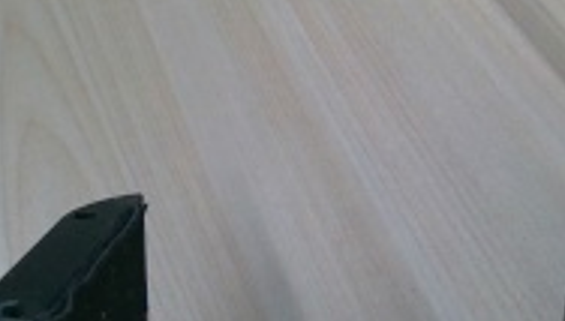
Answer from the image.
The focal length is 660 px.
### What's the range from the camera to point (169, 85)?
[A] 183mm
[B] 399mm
[A]

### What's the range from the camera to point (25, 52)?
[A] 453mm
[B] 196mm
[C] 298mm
[B]

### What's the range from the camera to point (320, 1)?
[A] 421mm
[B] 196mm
[B]

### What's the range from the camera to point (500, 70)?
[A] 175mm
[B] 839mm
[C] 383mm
[A]

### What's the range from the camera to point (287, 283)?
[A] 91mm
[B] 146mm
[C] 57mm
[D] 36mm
[B]

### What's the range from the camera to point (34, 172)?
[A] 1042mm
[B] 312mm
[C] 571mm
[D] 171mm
[D]

